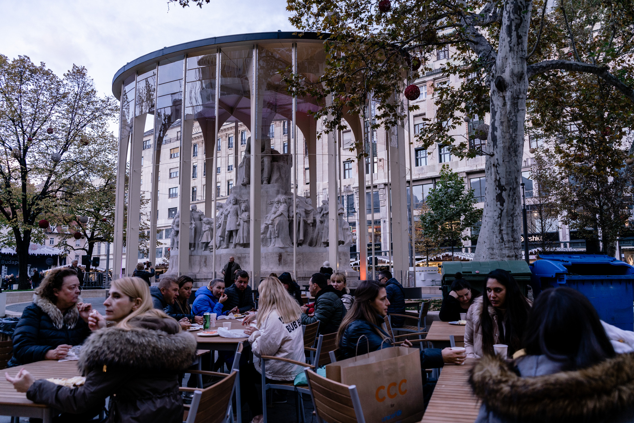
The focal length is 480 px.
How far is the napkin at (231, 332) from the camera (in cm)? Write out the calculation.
Opposite edges: (217, 331), (248, 335)
True size ≈ 33.8 cm
Size in the image = √((248 - 217)² + (335 - 331)²) = 31 px
Distance = focal length · true size / size in the image = 480 · 33.8 / 31 = 523.4 cm
